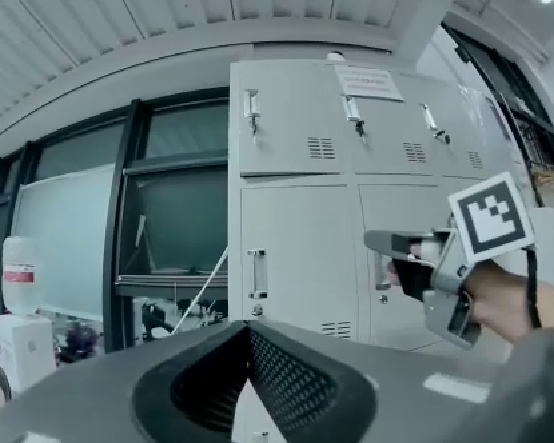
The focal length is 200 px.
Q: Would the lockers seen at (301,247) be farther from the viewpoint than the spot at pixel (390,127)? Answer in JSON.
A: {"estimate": false}
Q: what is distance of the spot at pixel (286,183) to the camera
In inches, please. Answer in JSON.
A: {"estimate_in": 19.0}
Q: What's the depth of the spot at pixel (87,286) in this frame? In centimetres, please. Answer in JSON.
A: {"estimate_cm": 107.4}
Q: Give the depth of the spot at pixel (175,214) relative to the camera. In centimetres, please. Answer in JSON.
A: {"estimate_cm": 129.3}
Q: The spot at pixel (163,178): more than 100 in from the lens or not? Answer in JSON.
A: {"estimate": false}
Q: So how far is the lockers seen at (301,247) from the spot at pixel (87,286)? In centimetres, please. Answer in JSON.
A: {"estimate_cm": 163.5}
